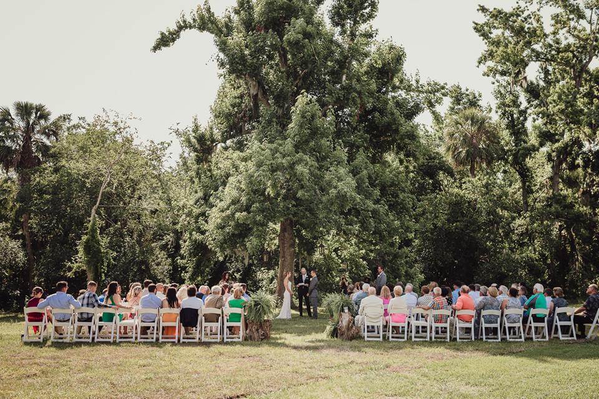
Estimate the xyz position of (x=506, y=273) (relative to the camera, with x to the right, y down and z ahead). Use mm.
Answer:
(10983, 3914, 29844)

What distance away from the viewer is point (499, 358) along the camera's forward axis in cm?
1134

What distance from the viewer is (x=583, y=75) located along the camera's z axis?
25547mm

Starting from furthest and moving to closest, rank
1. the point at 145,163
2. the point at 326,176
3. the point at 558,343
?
the point at 145,163 > the point at 326,176 > the point at 558,343

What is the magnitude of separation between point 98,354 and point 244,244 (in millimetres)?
11777

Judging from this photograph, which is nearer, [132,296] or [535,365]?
[535,365]

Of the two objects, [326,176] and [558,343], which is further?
[326,176]

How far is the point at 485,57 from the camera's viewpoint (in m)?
27.0

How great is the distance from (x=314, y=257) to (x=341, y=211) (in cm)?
672

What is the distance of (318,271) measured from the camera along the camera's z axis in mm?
29797

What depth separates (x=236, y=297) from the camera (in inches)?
567

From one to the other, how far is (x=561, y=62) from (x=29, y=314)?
23.6 metres

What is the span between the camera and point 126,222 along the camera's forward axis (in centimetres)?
3350

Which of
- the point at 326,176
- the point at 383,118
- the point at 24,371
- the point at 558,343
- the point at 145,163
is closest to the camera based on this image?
the point at 24,371

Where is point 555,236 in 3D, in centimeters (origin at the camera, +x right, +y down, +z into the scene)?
(1392, 202, 3070)

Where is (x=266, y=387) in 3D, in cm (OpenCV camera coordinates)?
(-52, 297, 891)

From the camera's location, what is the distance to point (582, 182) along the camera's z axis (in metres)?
31.7

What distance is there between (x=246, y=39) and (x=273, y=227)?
855 cm

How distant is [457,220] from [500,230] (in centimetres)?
245

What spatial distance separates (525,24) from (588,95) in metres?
4.36

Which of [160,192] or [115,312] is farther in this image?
[160,192]

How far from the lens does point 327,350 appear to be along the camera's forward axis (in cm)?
1259

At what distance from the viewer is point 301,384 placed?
918 centimetres
